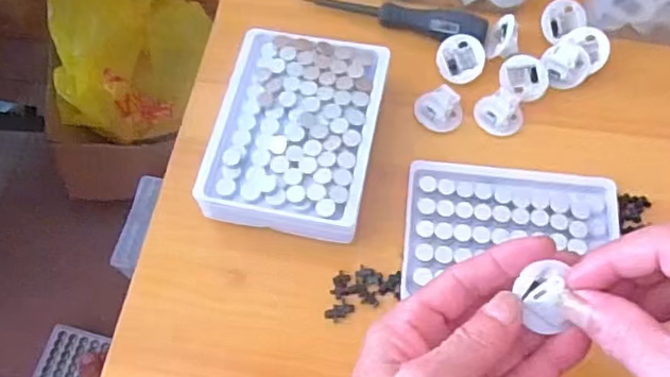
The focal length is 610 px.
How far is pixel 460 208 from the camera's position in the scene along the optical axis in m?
0.382

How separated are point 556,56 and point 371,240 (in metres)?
0.179

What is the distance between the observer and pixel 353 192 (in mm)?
354

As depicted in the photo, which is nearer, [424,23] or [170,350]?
[170,350]

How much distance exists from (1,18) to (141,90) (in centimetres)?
29.9

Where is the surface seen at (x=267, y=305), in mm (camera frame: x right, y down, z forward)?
(-41, 70, 367)

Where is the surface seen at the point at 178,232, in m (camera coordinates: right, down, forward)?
(-0.098, 0.027, 0.381)

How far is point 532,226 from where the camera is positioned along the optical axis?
377 millimetres

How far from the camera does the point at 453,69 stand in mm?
423

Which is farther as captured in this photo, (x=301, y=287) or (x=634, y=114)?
(x=634, y=114)

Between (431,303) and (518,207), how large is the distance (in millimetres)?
125

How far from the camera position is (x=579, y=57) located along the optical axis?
41.6cm

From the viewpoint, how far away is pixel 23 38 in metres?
0.950

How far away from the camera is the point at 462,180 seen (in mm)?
389

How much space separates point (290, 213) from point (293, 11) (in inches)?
6.93

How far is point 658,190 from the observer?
39.6 centimetres

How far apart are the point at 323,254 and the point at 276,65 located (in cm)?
12.3

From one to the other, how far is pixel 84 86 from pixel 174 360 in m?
0.538

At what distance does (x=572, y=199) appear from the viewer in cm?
38.4

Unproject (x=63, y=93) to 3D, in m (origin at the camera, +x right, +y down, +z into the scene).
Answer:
(-0.351, -0.122, 0.779)

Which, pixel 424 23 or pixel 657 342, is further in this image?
pixel 424 23

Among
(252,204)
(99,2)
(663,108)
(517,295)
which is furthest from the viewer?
(99,2)

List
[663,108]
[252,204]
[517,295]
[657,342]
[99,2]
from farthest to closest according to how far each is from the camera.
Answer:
1. [99,2]
2. [663,108]
3. [252,204]
4. [517,295]
5. [657,342]
